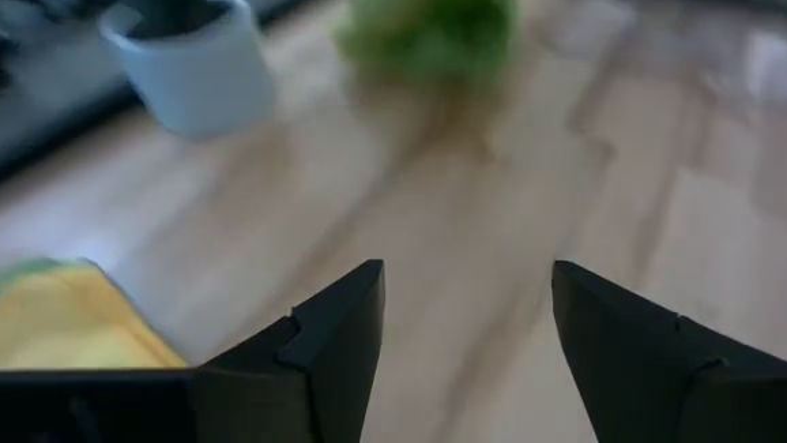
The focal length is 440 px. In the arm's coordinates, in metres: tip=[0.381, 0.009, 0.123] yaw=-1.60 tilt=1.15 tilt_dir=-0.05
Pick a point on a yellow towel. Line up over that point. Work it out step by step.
Yellow towel: pixel (66, 325)
Where the gripper would land: (443, 441)
Error right in the picture ≈ -0.172 m
Error up in the picture ≈ 0.039 m
Picture right, in the arm's axes = (cos(yaw), sin(yaw)) = (cos(-1.60), sin(-1.60)) = (-0.029, -1.000)
Picture up, in the arm's axes = (-sin(yaw), cos(yaw)) = (1.000, -0.029)
Move = error right · picture right + error up · picture up = -0.172 · (-0.029, -1.000) + 0.039 · (1.000, -0.029) = (0.044, 0.171) m
New position = tip + move = (0.381, 0.009) + (0.044, 0.171) = (0.425, 0.180) m
Distance to move = √(0.044² + 0.171²) = 0.177 m
Already lined up (within 0.02 m)? 0.177 ≥ 0.02, so no
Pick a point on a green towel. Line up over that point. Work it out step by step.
Green towel: pixel (426, 27)
Where the gripper would land: (443, 441)
Error right in the picture ≈ -0.008 m
Error up in the picture ≈ 0.288 m
Picture right, in the arm's axes = (cos(yaw), sin(yaw)) = (cos(-1.60), sin(-1.60)) = (-0.029, -1.000)
Picture up, in the arm's axes = (-sin(yaw), cos(yaw)) = (1.000, -0.029)
Move = error right · picture right + error up · picture up = -0.008 · (-0.029, -1.000) + 0.288 · (1.000, -0.029) = (0.288, 0.000) m
New position = tip + move = (0.381, 0.009) + (0.288, 0.000) = (0.669, 0.009) m
Distance to move = √(0.288² + 0.000²) = 0.288 m
Already lined up (within 0.02 m)? 0.288 ≥ 0.02, so no
